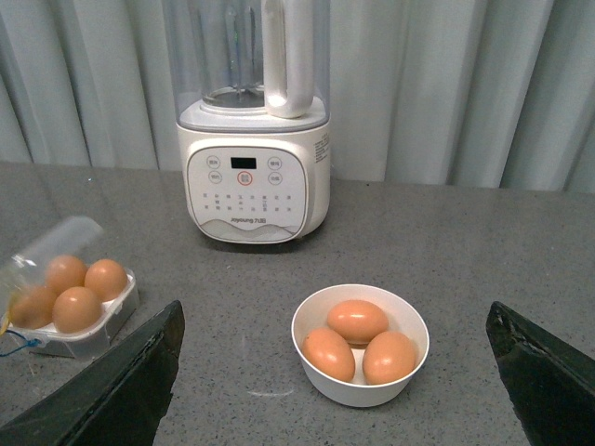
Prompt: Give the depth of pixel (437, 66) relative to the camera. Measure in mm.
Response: 627 mm

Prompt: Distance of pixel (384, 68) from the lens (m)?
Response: 0.637 m

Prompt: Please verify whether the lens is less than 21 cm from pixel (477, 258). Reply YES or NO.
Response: NO

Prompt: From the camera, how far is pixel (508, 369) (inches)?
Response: 3.6 in

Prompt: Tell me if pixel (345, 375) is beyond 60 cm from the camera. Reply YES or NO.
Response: NO

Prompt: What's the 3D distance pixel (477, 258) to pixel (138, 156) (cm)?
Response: 64.8 cm

